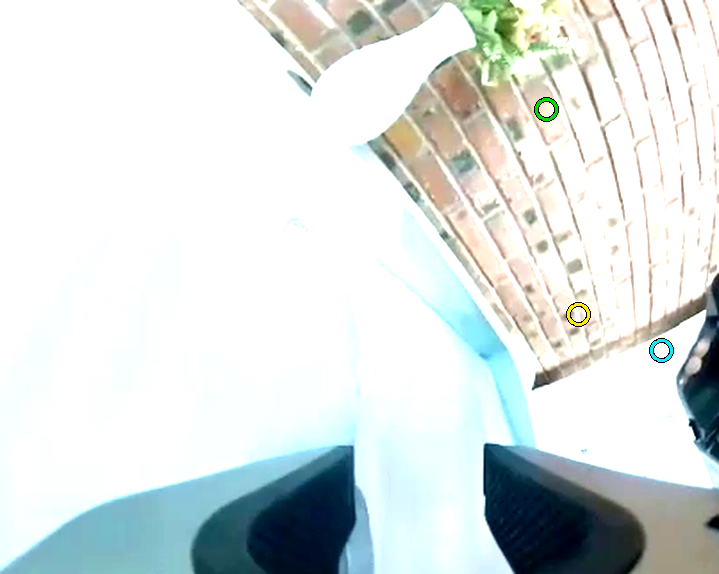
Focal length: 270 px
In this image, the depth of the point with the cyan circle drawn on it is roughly 52 cm.
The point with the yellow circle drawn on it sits 63 cm from the camera.
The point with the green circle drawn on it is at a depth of 36 cm.
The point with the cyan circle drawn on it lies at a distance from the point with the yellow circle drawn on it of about 35 cm.
